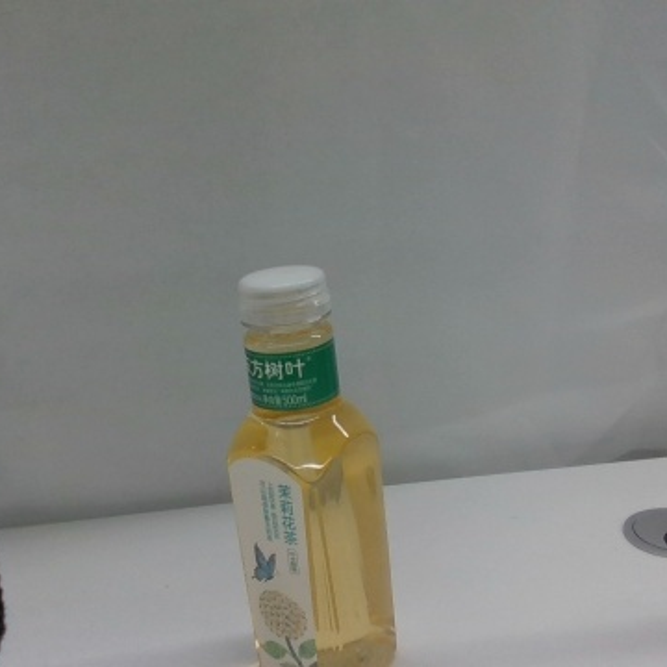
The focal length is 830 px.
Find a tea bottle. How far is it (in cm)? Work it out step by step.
Pixel: (302, 536)
Edge pixels: (228, 475), (381, 462)
Size in pixels = sqrt((381 - 228)^2 + (475 - 462)^2) = 154 px
Real size: about 7.1 cm
Depth = focal length * real size / size in pixels = 830 * 7.1 / 154 = 38.3 cm
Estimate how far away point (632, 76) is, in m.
0.550
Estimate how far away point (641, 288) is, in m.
0.601
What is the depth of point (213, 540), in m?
0.569
